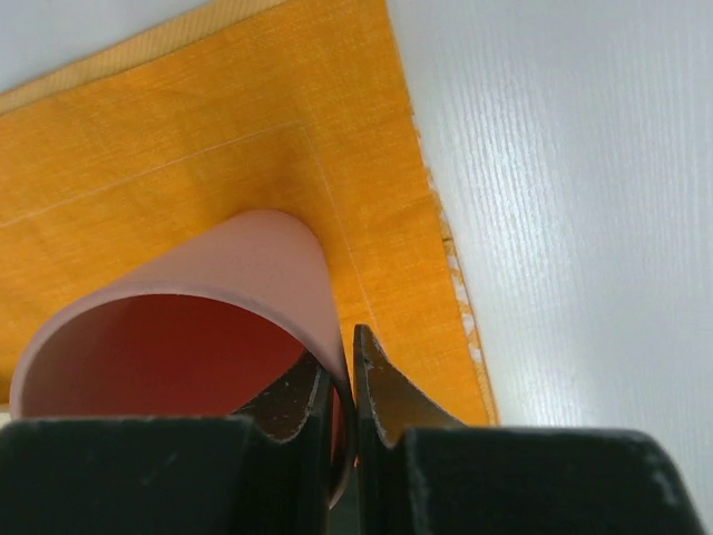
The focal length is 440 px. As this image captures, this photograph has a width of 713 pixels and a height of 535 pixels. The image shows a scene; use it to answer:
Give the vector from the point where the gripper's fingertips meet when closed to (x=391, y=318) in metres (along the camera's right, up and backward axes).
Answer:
(0.023, -0.005, -0.091)

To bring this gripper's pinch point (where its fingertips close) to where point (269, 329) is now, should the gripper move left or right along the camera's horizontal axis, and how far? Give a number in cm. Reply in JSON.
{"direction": "left", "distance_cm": 3.5}

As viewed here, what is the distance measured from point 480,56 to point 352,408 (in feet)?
0.55

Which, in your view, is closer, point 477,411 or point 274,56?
point 274,56

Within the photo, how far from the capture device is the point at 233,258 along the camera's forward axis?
0.416 feet

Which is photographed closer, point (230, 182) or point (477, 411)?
point (230, 182)

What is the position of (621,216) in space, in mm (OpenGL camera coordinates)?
(131, 27, -214)

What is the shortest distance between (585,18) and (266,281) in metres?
0.17

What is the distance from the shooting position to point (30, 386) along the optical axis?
4.26 inches

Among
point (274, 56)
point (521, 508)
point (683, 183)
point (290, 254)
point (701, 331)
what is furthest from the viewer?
point (701, 331)

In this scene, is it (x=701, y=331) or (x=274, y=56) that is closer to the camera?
(x=274, y=56)

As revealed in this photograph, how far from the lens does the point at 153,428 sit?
3.3 centimetres

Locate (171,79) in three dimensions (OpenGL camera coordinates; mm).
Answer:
(-82, 84, -191)

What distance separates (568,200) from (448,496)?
0.694 ft

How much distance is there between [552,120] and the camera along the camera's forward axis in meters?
0.20

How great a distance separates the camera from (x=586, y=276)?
0.23 m

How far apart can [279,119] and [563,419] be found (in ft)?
0.80

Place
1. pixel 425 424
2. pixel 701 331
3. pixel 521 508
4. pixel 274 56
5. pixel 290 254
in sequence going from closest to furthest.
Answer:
pixel 521 508
pixel 425 424
pixel 290 254
pixel 274 56
pixel 701 331

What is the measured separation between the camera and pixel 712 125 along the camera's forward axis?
0.640 ft

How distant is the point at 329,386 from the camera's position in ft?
0.31

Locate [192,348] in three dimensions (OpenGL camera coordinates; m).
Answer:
(-0.066, -0.031, -0.174)

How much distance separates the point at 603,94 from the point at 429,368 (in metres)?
0.16

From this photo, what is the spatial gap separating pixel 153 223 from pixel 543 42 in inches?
7.83

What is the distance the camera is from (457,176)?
0.21 meters

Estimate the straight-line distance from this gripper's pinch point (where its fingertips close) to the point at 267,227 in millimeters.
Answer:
57

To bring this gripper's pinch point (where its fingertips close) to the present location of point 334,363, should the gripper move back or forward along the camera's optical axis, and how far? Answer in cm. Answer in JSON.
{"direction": "back", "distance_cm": 4.6}

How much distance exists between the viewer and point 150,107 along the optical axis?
196mm
